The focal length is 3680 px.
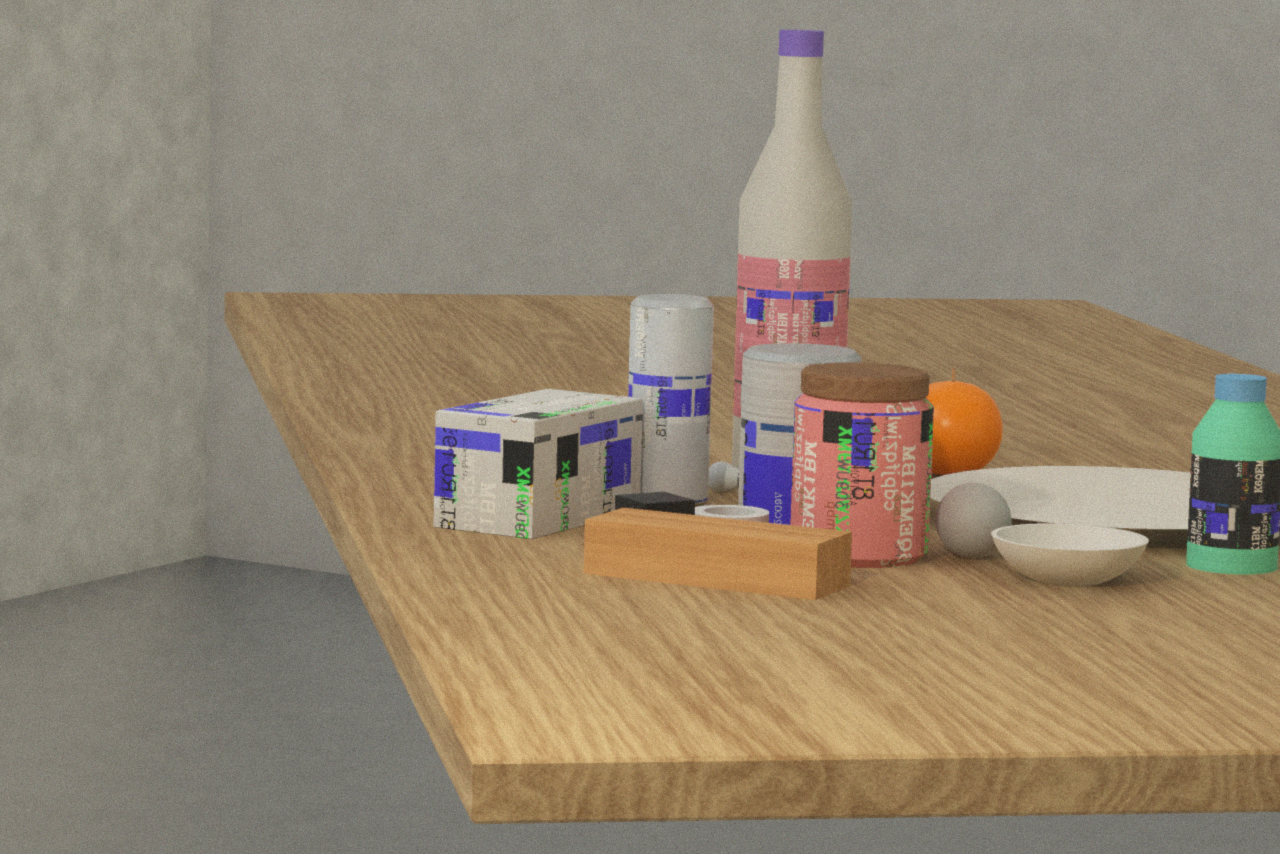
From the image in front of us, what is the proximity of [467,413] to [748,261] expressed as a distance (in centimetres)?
31.2

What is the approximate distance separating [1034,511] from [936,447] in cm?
15.2

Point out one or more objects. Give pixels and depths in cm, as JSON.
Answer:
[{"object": "bottle", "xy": [1235, 482], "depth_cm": 216.5}]

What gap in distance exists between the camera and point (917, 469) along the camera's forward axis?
215.9 cm

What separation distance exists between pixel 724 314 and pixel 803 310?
103.2cm

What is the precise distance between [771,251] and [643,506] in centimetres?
35.4

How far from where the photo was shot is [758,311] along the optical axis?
8.105 ft

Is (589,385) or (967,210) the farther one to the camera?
(967,210)

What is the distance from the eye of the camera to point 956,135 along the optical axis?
5.36 meters

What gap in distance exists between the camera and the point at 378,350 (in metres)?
3.14

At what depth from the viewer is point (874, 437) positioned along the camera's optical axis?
2.14 meters

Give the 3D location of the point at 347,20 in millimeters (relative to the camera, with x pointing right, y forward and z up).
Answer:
(-467, 5876, 649)

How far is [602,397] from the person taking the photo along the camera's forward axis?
2.33m

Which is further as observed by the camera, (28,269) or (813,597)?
(28,269)

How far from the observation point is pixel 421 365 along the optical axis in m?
3.05

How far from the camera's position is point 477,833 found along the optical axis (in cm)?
435.0

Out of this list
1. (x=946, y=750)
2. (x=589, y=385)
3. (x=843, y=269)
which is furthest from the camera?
(x=589, y=385)

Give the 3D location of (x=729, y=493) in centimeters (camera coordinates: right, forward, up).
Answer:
(5.9, 242.2, -4.4)
